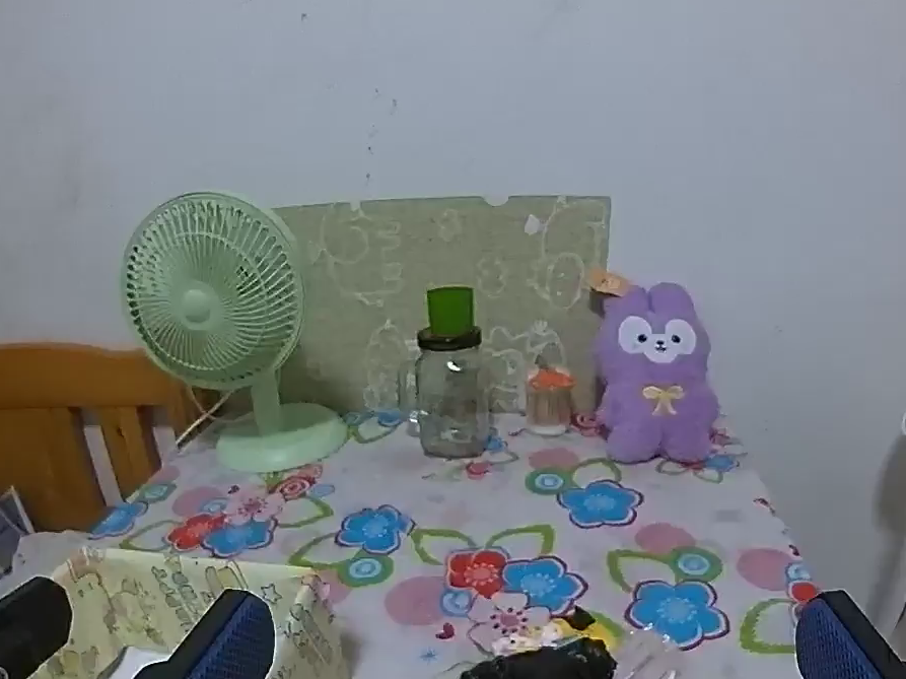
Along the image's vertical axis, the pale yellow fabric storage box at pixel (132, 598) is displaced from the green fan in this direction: down.
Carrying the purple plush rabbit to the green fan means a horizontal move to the left in the frame.
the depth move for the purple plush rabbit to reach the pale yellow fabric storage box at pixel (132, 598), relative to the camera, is closer
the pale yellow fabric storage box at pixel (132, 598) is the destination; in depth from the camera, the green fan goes closer
